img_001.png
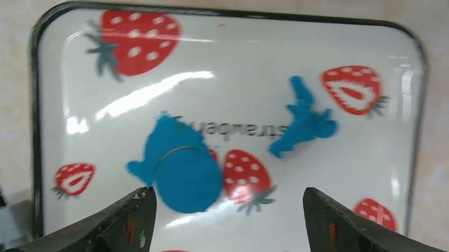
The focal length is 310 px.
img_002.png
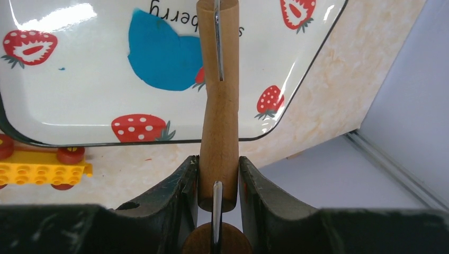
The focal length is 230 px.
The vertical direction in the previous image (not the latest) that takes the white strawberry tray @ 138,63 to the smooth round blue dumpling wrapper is down.
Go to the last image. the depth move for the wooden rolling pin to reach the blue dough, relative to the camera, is farther
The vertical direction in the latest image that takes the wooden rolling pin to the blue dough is up.
